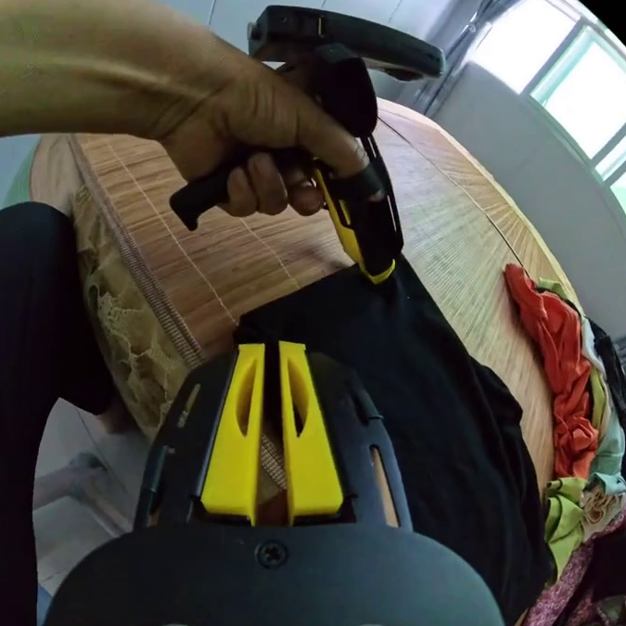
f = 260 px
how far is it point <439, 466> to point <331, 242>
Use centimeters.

Roughly 35.9 centimeters.

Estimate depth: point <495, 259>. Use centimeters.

Roughly 73.9 centimeters.

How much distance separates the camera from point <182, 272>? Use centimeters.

Roughly 28.8 centimeters.

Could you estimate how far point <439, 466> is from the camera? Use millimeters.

Roughly 269 millimeters.

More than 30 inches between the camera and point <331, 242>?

No.

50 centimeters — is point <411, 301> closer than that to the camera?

Yes.

